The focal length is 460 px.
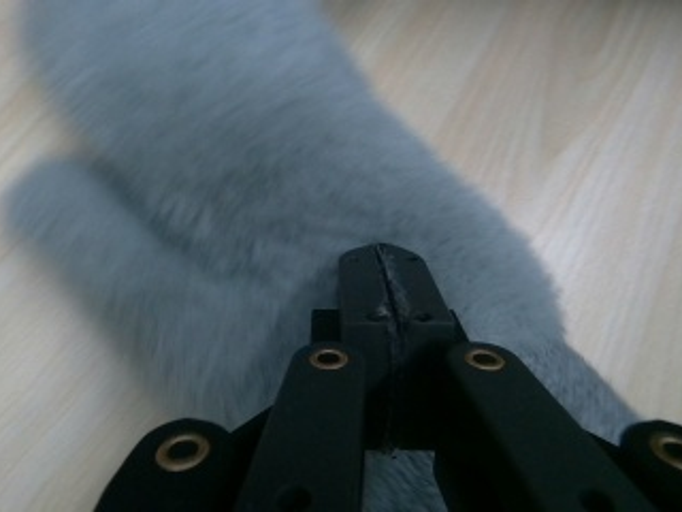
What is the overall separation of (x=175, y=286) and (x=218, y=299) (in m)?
0.010

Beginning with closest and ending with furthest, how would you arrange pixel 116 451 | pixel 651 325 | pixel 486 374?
pixel 486 374 → pixel 116 451 → pixel 651 325

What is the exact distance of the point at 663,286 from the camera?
14.9cm

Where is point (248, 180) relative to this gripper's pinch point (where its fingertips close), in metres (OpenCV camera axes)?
(-0.032, -0.027, 0.004)

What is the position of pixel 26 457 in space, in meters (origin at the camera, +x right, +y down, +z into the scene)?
(-0.075, 0.048, 0.109)

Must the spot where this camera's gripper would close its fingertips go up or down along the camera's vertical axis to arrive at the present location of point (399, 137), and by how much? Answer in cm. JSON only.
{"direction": "up", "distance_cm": 4.3}

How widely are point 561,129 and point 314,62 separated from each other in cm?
8.9

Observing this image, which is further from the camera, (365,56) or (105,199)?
(365,56)

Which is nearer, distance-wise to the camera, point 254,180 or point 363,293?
point 363,293

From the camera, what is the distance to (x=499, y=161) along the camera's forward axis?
0.154 metres

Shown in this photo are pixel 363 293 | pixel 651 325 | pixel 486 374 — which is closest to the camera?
pixel 486 374

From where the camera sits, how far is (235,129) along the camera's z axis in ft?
0.399

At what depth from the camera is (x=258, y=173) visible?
11.8cm

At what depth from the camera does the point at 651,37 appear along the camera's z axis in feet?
0.596

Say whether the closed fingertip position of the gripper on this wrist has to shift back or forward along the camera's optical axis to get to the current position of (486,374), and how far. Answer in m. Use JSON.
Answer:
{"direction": "back", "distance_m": 0.045}

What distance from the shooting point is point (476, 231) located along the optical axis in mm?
126

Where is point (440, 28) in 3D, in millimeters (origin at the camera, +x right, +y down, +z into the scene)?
(36, -82, 167)

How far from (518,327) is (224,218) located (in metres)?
0.078

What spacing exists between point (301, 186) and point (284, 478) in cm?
8.1

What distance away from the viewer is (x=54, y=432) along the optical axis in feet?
0.366

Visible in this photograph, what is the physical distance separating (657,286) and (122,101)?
0.559ft

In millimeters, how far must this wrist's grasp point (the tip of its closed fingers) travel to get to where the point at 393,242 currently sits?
15

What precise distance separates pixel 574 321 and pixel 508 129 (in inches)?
2.64

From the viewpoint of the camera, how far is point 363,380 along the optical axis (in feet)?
0.222

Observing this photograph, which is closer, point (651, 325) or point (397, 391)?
point (397, 391)

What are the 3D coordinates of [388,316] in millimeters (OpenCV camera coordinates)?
(9, 11, 83)

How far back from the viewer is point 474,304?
117mm
